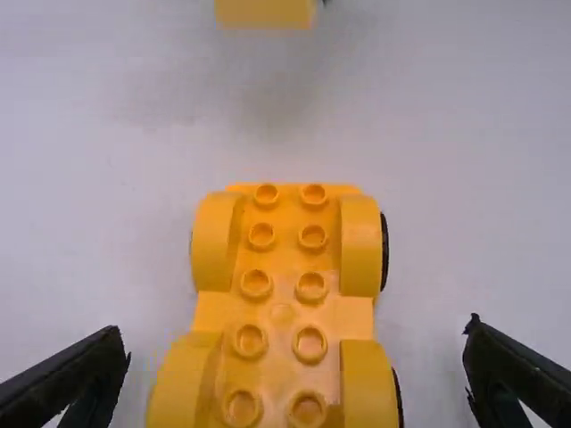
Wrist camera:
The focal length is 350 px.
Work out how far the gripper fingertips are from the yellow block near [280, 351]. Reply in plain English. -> The gap from the gripper tips to the yellow block near [280, 351] is around 4 millimeters.
